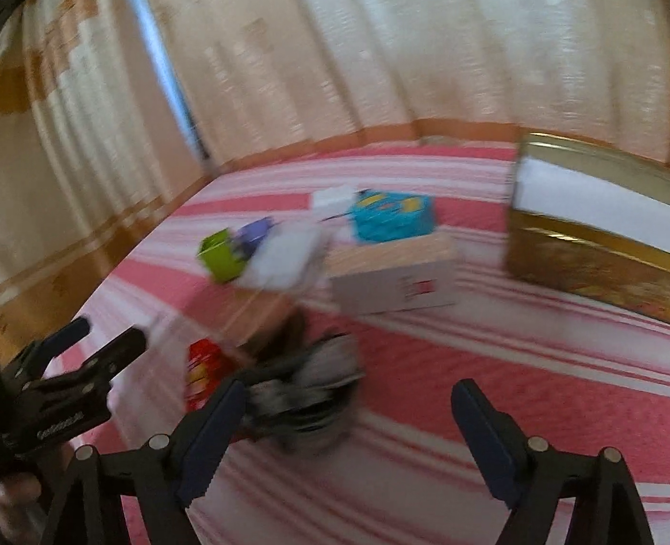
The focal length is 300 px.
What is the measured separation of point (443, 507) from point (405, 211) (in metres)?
0.195

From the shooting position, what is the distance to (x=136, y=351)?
0.497 feet

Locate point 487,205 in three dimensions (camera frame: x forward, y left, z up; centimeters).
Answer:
(25.0, -14.4, 6.7)

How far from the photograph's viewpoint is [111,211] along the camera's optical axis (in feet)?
2.996

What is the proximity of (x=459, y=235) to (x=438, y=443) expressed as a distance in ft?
0.548

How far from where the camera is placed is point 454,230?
9.19 inches

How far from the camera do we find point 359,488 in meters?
0.109

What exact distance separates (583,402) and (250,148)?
65.4 cm

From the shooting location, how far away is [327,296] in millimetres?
216

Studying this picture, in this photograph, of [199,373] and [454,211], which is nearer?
[199,373]

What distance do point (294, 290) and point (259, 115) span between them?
443 mm

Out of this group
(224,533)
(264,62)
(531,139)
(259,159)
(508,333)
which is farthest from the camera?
(259,159)

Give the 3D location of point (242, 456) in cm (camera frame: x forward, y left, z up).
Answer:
(13.6, 5.4, -10.2)

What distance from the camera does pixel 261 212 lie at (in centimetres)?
38.2

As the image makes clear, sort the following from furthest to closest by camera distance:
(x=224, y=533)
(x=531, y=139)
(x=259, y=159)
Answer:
(x=259, y=159)
(x=531, y=139)
(x=224, y=533)

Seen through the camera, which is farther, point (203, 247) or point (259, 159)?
point (259, 159)

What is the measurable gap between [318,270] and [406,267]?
10.0 centimetres

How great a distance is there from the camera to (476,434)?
2.91 inches

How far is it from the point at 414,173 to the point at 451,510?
1.130ft

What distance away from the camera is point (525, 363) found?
5.06 inches

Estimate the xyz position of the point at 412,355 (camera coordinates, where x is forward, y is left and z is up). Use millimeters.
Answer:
(157, -44, -46)

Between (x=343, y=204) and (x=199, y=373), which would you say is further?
(x=343, y=204)

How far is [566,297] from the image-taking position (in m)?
0.148
